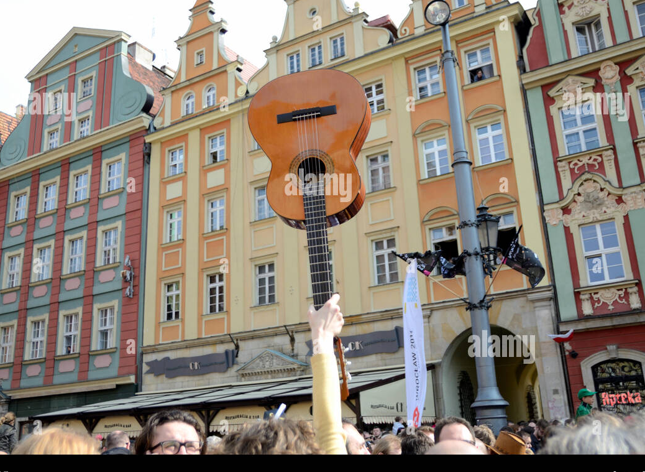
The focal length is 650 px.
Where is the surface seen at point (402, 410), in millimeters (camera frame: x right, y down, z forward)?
(1813, 3965, 15009)

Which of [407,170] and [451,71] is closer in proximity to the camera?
[451,71]

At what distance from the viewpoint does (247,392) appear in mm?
16971

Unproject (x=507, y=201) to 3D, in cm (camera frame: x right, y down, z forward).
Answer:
(480, -89, 1692)

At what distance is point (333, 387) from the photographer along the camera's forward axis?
2231 millimetres

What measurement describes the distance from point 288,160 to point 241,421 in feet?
42.1

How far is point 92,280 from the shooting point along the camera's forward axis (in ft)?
78.9

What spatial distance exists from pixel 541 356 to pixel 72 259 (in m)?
17.8

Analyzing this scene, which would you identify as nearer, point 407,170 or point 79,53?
point 407,170

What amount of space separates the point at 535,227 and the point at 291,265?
7346 mm

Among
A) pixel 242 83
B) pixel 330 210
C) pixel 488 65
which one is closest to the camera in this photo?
pixel 330 210

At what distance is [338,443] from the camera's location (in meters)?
2.13

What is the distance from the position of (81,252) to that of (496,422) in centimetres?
2073

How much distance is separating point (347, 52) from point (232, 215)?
21.2 ft

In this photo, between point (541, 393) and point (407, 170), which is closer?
point (541, 393)

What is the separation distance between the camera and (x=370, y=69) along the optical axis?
66.5 feet

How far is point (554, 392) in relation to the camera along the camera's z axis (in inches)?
594

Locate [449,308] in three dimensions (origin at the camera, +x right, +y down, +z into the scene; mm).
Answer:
(3285, 1861, 16998)

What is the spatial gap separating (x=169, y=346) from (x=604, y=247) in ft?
44.5

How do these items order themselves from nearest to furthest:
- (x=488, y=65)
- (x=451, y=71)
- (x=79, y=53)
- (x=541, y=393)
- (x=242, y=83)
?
(x=451, y=71)
(x=541, y=393)
(x=488, y=65)
(x=242, y=83)
(x=79, y=53)

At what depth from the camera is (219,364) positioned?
66.6ft

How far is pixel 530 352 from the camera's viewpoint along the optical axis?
15694mm

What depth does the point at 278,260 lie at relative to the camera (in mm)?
20261
